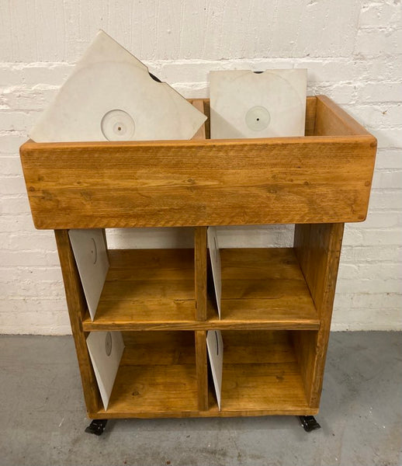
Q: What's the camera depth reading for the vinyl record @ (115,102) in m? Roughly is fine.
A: 1.6
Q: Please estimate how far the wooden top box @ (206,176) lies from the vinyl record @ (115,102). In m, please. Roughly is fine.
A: 0.3
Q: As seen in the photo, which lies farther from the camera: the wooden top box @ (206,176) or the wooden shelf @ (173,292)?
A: wooden shelf
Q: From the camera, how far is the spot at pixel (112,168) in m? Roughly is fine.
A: 1.5
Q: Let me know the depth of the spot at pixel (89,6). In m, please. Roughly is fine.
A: 1.8
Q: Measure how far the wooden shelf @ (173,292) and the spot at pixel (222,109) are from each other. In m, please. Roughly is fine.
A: 0.5
